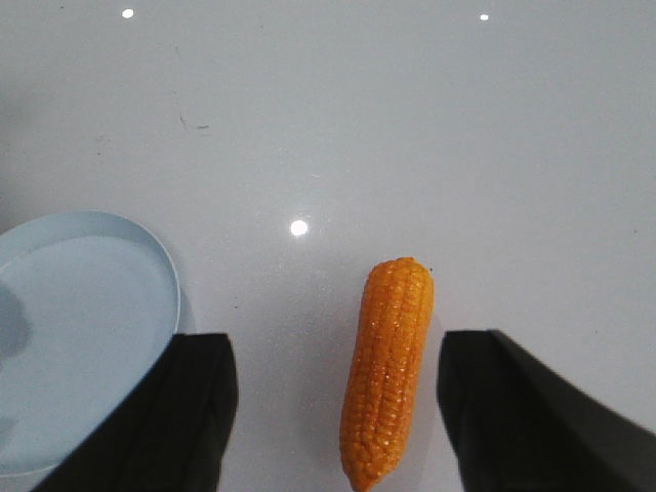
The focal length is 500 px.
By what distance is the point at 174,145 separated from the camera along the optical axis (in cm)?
44.2

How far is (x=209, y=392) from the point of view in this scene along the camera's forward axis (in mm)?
92

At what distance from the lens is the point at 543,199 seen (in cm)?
38.0

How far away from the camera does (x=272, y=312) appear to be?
13.98 inches

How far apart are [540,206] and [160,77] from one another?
1.182 feet

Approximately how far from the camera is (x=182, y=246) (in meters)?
0.39

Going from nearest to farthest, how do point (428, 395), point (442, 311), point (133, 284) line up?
point (428, 395)
point (442, 311)
point (133, 284)

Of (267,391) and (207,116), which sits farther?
(207,116)

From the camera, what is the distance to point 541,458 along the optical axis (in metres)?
0.08

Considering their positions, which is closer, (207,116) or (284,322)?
(284,322)

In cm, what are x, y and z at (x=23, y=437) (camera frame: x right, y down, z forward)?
(-19.3, 13.0, 32.5)

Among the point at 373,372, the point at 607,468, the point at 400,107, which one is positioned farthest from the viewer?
the point at 400,107

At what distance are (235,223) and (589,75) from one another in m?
0.33

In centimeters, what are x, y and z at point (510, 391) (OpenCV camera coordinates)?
(3.4, 2.8, 9.2)

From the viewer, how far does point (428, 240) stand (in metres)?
0.37

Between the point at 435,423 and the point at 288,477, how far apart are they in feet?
0.31

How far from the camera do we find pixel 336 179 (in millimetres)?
407

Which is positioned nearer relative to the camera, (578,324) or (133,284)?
(578,324)

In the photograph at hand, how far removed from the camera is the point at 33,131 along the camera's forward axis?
46.6 centimetres

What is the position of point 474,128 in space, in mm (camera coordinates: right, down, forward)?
(124, -87, 420)

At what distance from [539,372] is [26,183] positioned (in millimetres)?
458

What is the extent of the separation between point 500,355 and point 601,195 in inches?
12.93

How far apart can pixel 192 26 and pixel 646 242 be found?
0.45 metres
